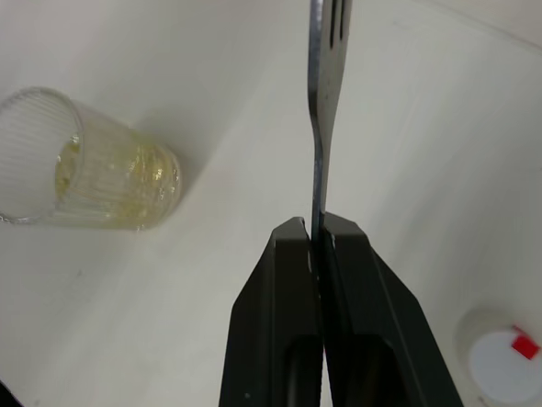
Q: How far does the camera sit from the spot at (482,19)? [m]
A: 0.219 metres
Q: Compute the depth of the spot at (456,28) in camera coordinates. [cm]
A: 22.2 centimetres
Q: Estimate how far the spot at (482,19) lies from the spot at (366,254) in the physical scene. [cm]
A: 22.3 centimetres
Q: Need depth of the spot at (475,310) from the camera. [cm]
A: 20.0 centimetres
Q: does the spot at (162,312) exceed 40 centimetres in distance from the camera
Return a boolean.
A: false
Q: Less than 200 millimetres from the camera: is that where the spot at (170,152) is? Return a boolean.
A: false
